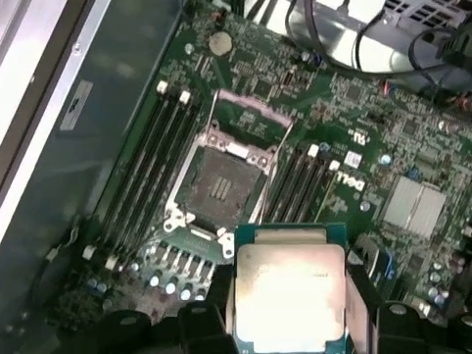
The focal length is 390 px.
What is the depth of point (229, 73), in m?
0.339
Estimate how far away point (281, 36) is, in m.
0.341
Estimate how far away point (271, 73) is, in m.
0.340
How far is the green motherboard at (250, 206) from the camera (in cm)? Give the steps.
Actual size: about 30.7 cm
Edge pixels: (121, 152), (446, 289)
Apparent size = sqrt((446 - 121)^2 + (289 - 152)^2) = 353 px
Depth = focal length * actual size / apparent size = 390 * 30.7 / 353 = 33.9 cm
